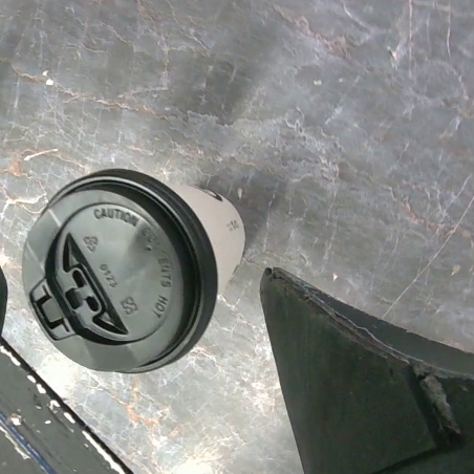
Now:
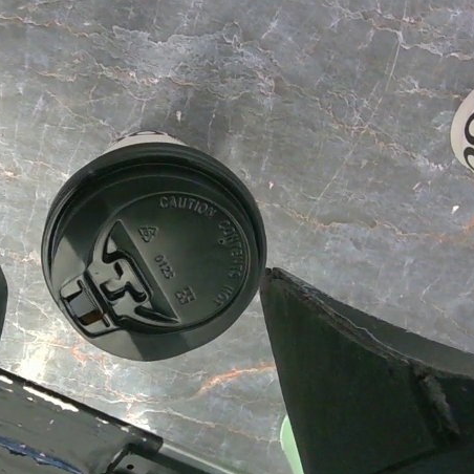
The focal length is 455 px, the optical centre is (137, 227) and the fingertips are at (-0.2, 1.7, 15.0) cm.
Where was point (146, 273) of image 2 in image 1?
[98, 284]
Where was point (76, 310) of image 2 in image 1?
[47, 315]
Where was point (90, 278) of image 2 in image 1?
[55, 285]
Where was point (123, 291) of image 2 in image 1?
[82, 300]
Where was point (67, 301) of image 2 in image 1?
[37, 304]
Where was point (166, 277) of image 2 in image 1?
[111, 286]
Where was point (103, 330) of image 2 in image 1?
[64, 335]
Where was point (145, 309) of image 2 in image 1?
[101, 319]
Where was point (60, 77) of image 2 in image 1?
[142, 151]
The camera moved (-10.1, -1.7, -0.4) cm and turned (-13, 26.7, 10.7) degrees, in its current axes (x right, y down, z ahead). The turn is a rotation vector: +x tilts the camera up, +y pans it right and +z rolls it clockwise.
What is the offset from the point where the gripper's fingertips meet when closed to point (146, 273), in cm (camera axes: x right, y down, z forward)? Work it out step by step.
In image 1: (98, 284)
Lens distortion: small
With the camera's turn undone = (98, 284) rotated by (13, -26.7, -10.7) degrees = (-138, 209)
Disparity in x = -138 − 146 = -284 px
Pixels from centre = -138 − 137 = -275 px
Depth = (focal length × move right − pixels from centre × move ahead) ÷ disparity = (455 × (-10.1) − (-275) × (-0.4)) ÷ (-284) = (-4595.5 − 110) ÷ (-284) = -4705.5 ÷ (-284) = 16.6 cm
Right of the camera = (x − centre x) × depth ÷ focal length = (146 − 137) × 16.6 ÷ 455 = 0.3 cm
Down from the camera = (y − centre y) × depth ÷ focal length = (273 − 227) × 16.6 ÷ 455 = 1.7 cm
Offset = (right, down, depth) − fingertips = (0.3, 1.7, 16.6) − (-0.2, 1.7, 15.0) = (0.5, 0.0, 1.6) cm
Is that point where the fingertips would close? maybe
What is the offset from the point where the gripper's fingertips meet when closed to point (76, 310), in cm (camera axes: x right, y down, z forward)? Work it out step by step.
In image 1: (47, 315)
Lens distortion: small
With the camera's turn undone = (47, 315) rotated by (13, -26.7, -10.7) degrees = (-197, 258)
Disparity in x = -197 − 76 = -273 px
Pixels from centre = -197 − 137 = -334 px
Depth = (focal length × move right − pixels from centre × move ahead) ÷ disparity = (455 × (-10.1) − (-334) × (-0.4)) ÷ (-273) = (-4595.5 − 133.6) ÷ (-273) = -4729.1 ÷ (-273) = 17.3 cm
Right of the camera = (x − centre x) × depth ÷ focal length = (76 − 137) × 17.3 ÷ 455 = -2.3 cm
Down from the camera = (y − centre y) × depth ÷ focal length = (310 − 227) × 17.3 ÷ 455 = 3.2 cm
Offset = (right, down, depth) − fingertips = (-2.3, 3.2, 17.3) − (-0.2, 1.7, 15.0) = (-2.1, 1.5, 2.3) cm
Is that point where the fingertips would close? no
